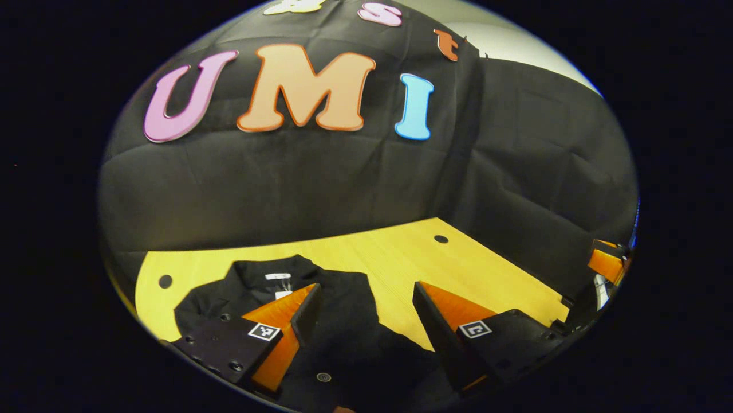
Query: Guess how far the yellow wooden table at pixel (401,257) is from the lens. Roughly is fine. Answer in a sentence.
Result: The depth of the yellow wooden table at pixel (401,257) is 427 millimeters.
Query: Can you tell how far the point at (284,114) is from the camera? Roughly is fine. Answer in a sentence.
Result: The point at (284,114) sits 337 millimeters from the camera.
Query: Am I right that the point at (405,217) is closer to the camera than the point at (465,145), or not? Return a boolean.
Result: false
Query: need distance the yellow wooden table at pixel (401,257) to the point at (438,277)
Roughly is fine. Answer in a sentence.
Result: The yellow wooden table at pixel (401,257) and the point at (438,277) are 108 millimeters apart.
Query: How far back from the lens is the point at (438,277)? Roughly is fine. Answer in a sentence.
Result: From the viewpoint of this photo, the point at (438,277) is 360 millimeters away.
Query: Give me the range from the camera to the point at (424,160). Roughly is fine. Answer in a sentence.
Result: The depth of the point at (424,160) is 549 millimeters.
